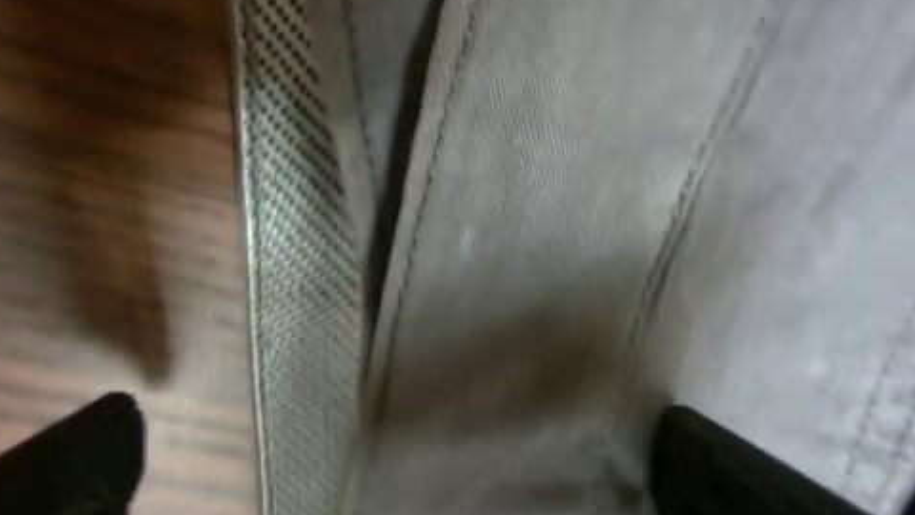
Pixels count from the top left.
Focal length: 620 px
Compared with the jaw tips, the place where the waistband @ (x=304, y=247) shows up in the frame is higher.
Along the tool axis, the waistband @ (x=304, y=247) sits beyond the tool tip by 13 mm.
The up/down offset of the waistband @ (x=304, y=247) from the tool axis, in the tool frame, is 25 mm up.
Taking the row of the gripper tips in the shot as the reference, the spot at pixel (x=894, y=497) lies below it.
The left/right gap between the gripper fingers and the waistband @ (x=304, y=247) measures 14 mm left.
